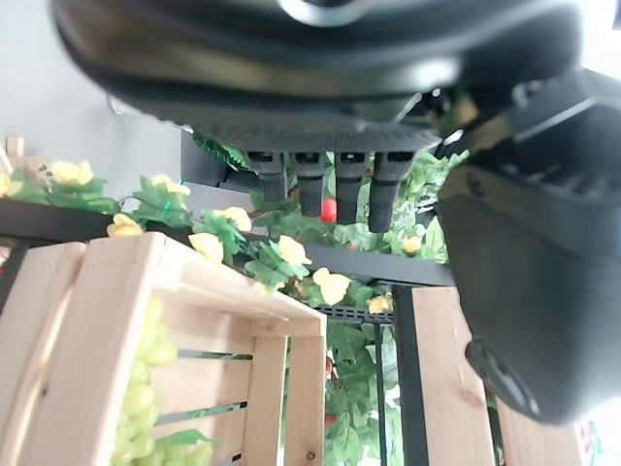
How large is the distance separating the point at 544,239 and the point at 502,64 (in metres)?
0.03

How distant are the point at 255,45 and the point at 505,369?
0.299 feet

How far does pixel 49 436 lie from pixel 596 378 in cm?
26.0

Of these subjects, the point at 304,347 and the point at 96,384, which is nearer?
the point at 96,384

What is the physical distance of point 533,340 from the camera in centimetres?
6.9

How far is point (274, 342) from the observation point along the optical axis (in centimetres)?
55.9

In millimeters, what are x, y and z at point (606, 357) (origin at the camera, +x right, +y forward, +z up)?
(57, 60, -24)

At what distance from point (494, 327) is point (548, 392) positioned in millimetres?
18

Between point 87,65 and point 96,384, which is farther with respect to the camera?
point 96,384

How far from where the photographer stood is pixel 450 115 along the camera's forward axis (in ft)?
0.20

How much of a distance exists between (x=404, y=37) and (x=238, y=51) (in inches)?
0.99

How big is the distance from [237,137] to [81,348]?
7.92 inches

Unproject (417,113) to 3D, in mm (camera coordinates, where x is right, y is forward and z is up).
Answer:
(19, 63, 27)

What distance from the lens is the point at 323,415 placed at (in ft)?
1.64

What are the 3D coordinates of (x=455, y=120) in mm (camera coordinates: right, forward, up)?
(27, 61, 25)

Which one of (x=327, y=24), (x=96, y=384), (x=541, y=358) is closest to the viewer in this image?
(x=327, y=24)

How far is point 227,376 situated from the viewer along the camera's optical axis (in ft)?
1.61

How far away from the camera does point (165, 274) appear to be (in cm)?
21.0

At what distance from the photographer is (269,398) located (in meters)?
0.53

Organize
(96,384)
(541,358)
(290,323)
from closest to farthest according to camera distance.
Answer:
1. (541,358)
2. (96,384)
3. (290,323)

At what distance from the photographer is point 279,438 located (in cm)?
51.1

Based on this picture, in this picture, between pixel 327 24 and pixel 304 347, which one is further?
pixel 304 347

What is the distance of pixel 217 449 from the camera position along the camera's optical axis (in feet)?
1.49
